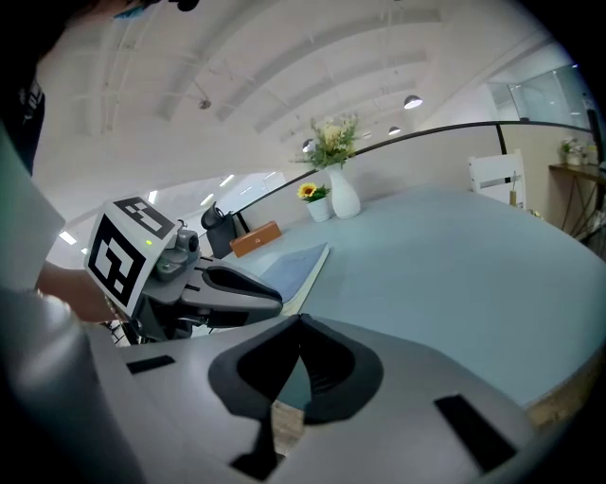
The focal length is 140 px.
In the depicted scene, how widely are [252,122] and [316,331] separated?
15.875 feet

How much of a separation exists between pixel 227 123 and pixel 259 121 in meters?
0.91

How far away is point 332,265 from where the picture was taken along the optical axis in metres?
0.26

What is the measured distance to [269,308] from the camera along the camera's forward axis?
0.434 ft

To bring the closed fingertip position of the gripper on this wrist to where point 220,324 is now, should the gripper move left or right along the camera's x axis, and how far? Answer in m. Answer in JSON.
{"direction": "left", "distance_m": 0.067}

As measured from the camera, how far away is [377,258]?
0.726ft

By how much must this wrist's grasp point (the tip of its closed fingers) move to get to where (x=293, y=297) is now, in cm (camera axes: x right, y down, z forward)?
(-0.6, 2.1, 8.7)

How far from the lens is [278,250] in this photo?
1.621ft

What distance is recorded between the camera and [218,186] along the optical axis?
4445 mm

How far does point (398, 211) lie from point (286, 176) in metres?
5.42

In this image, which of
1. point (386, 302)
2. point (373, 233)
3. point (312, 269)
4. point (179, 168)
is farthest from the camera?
point (179, 168)

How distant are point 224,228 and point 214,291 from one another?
1066 millimetres

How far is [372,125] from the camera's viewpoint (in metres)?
4.18

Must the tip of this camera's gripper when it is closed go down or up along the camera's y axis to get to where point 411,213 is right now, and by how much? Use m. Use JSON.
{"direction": "up", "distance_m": 0.137}

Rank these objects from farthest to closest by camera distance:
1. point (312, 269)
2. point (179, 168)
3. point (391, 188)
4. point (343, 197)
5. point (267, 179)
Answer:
point (267, 179) > point (179, 168) > point (391, 188) > point (343, 197) > point (312, 269)

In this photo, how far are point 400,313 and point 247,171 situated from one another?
4.26 m

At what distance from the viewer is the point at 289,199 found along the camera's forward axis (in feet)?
2.88

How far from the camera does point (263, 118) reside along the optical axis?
124.44 inches

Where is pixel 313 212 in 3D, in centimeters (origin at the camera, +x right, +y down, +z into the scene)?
(5.1, -14.3, 62.1)

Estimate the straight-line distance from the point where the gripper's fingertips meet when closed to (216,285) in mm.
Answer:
78

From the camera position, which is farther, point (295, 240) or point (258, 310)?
point (295, 240)

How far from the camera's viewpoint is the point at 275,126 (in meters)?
3.58

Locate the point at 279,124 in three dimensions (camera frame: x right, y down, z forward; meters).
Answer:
(-0.679, -3.663, 3.566)

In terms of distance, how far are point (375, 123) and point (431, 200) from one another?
631.2cm

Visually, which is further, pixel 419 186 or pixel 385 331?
pixel 419 186

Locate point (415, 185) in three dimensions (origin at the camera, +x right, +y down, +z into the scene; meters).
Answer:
(0.555, -0.291, 0.568)
